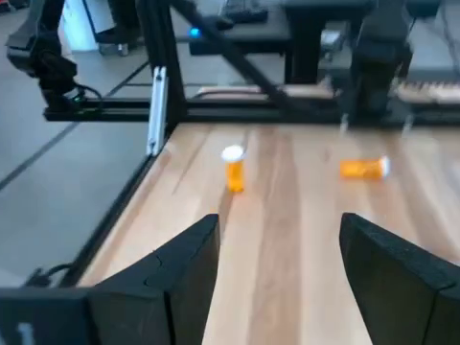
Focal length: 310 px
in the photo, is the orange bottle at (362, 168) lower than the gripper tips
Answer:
No.
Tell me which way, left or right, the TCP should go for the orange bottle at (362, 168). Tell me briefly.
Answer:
That's right.
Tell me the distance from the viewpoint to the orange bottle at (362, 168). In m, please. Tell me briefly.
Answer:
The depth is 0.437 meters.
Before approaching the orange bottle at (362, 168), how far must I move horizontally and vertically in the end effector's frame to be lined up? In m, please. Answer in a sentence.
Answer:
It's 0.144 meters right and 0.090 meters down in the gripper's frame.
